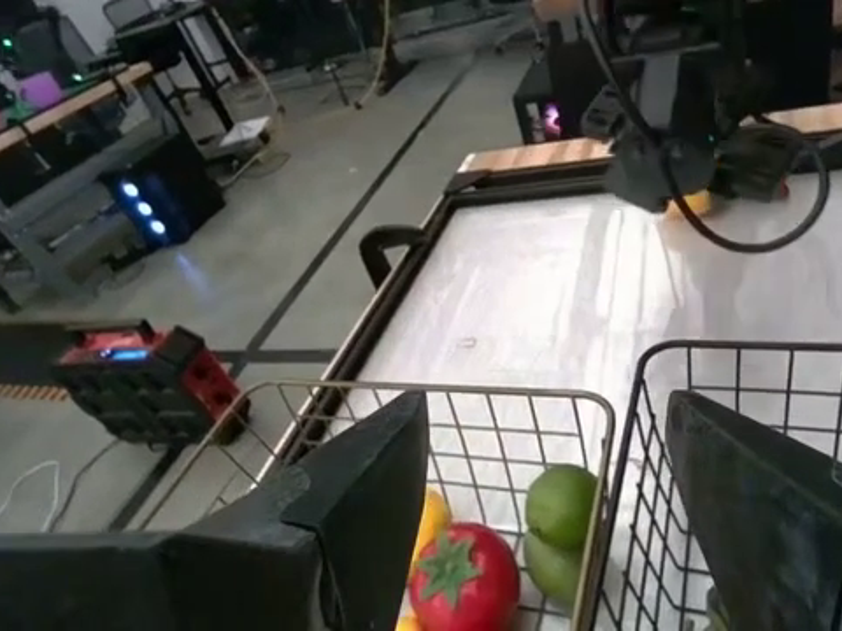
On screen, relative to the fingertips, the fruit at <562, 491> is lower.
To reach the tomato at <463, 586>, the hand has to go left.
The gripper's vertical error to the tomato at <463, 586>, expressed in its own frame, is 19.9 centimeters down.
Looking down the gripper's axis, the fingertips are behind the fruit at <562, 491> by 19.5 centimeters.
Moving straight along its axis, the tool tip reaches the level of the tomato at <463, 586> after 15.7 centimeters.
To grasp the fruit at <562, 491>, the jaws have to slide right.
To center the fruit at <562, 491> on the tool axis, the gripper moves 3.0 centimeters right and 16.1 centimeters down.
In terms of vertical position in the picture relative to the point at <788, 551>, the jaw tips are further up.
